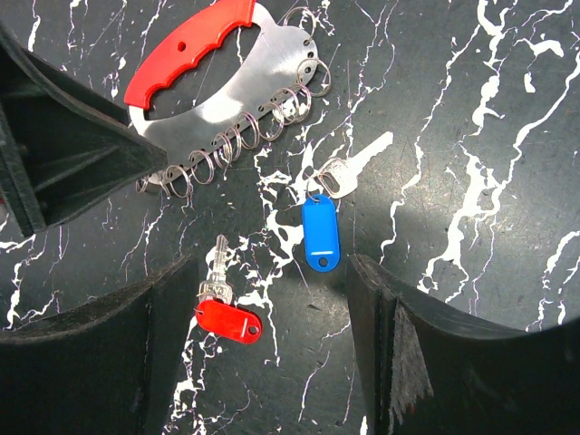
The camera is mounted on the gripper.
The estimated length of the tag at (319, 213) is 2 inches.
The red key at (230, 322) appears at a camera distance of 10 inches.
